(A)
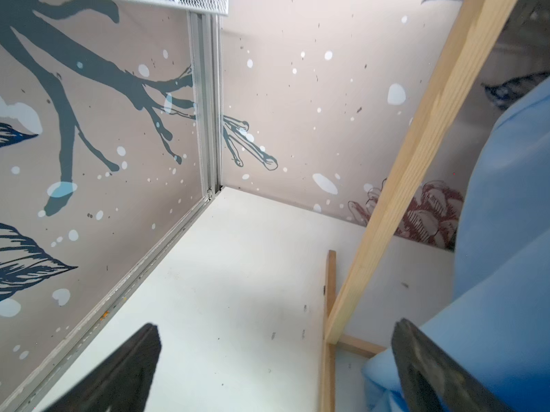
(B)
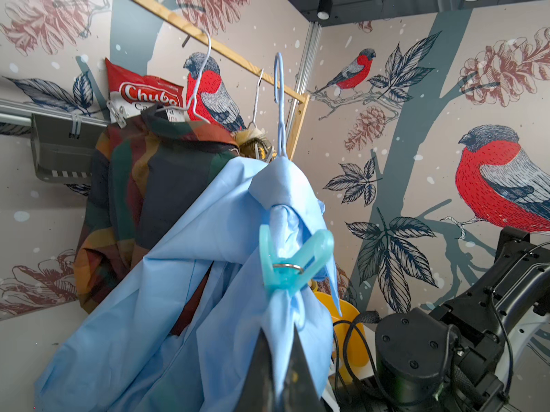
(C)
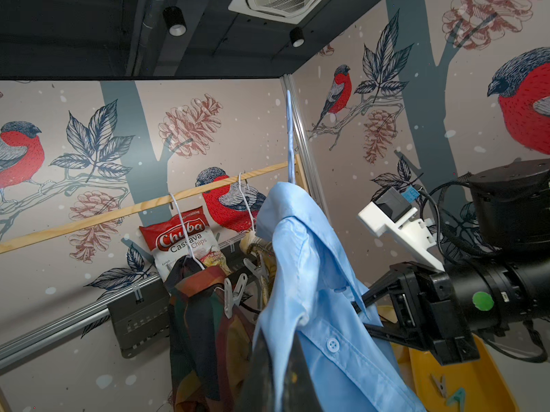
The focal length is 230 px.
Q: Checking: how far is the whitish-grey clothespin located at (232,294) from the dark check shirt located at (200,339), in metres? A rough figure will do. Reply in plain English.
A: Going straight from the whitish-grey clothespin located at (232,294) to the dark check shirt located at (200,339) covers 0.14 m.
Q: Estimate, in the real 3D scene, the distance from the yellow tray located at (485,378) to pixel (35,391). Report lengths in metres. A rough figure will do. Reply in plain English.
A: The yellow tray located at (485,378) and pixel (35,391) are 1.01 m apart.
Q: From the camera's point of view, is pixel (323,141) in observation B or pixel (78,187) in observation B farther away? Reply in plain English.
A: Checking pixel (78,187) in observation B against pixel (323,141) in observation B, the farther from the camera turns out to be pixel (323,141) in observation B.
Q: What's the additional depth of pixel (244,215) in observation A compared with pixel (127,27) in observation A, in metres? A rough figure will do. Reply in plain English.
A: From the viewpoint, pixel (244,215) in observation A is farther than pixel (127,27) in observation A by approximately 0.19 m.
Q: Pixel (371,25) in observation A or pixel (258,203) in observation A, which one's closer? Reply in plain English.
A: Of pixel (258,203) in observation A and pixel (371,25) in observation A, the camera is closer to pixel (371,25) in observation A.
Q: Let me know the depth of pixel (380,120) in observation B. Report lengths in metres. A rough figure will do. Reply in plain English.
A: The estimated depth of pixel (380,120) in observation B from the camera is 0.80 m.
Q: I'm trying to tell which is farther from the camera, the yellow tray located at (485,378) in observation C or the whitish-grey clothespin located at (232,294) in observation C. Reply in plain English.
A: Of the yellow tray located at (485,378) in observation C and the whitish-grey clothespin located at (232,294) in observation C, the one with the larger depth is the yellow tray.
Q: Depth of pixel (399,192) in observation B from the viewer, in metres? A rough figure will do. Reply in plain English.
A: Along the camera's viewing axis, pixel (399,192) in observation B is 0.78 m out.
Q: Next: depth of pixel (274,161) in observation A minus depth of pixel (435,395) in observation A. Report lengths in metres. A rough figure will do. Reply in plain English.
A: Depth-wise, pixel (274,161) in observation A exceeds pixel (435,395) in observation A by 0.45 m.
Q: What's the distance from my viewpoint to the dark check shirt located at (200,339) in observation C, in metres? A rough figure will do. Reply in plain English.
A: The z-distance from the camera to the dark check shirt located at (200,339) in observation C is 0.38 m.
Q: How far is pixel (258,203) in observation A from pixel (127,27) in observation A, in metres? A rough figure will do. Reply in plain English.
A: The 3D distance between pixel (258,203) in observation A and pixel (127,27) in observation A comes to 0.34 m.
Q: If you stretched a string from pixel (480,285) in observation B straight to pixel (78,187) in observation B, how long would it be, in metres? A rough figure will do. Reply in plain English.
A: Pixel (480,285) in observation B and pixel (78,187) in observation B are 0.80 m apart.
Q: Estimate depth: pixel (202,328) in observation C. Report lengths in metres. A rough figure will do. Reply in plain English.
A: Measured from the camera, pixel (202,328) in observation C is 0.37 m away.
